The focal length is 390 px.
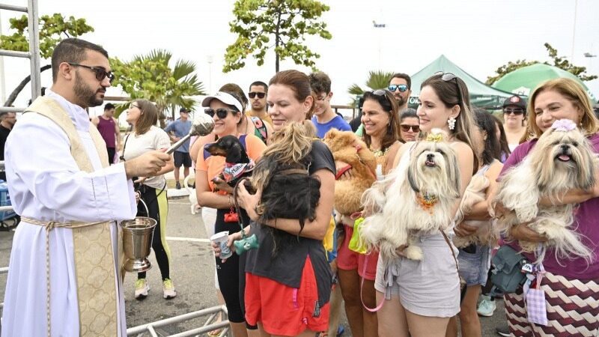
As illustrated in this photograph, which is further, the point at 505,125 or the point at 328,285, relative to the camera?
the point at 505,125

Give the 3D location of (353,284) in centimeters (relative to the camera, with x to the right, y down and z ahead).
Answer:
(44, 96, 320)

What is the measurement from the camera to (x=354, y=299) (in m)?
3.24

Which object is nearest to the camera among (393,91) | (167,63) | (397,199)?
(397,199)

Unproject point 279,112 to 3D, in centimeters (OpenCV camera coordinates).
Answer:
(-12, -33, 229)

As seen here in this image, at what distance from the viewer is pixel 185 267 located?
5.54 m

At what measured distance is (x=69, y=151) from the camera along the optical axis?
2156 millimetres

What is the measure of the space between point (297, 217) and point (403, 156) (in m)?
0.87

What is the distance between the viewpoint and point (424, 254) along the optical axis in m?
2.32

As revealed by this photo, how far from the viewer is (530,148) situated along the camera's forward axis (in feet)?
8.41

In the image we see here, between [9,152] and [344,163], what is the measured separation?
2134 millimetres

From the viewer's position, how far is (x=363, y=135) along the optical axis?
12.0 feet

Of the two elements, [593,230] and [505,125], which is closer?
[593,230]

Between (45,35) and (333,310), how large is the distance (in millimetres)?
11665

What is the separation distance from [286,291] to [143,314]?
2.85m

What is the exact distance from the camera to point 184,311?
4.25m

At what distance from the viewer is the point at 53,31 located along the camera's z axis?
11.5m

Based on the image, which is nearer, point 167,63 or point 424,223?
point 424,223

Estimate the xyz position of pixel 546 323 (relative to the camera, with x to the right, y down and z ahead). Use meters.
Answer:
(1.42, 0.89, 2.22)

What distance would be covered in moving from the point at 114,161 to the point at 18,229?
6.62 meters

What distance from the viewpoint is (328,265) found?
217 cm

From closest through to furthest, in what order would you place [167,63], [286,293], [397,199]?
[286,293] → [397,199] → [167,63]

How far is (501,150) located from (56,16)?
1282 centimetres
